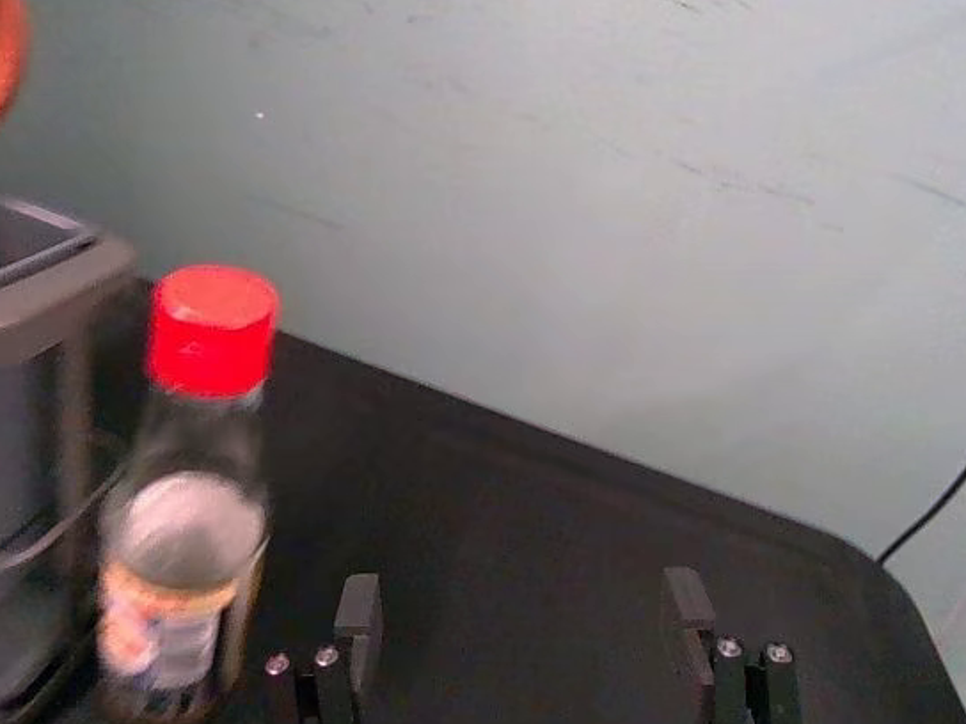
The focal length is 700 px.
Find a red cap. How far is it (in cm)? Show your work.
Location: (212, 309)
Opposite edges: (201, 396), (221, 264)
Apparent span = √((221 - 201)² + (396 - 264)²) = 134 px
True span ≈ 3.4 cm
Depth = focal length × true span / apparent span = 700 × 3.4 / 134 = 17.8 cm
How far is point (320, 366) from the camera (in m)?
0.46
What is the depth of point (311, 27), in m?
0.67
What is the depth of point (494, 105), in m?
0.67
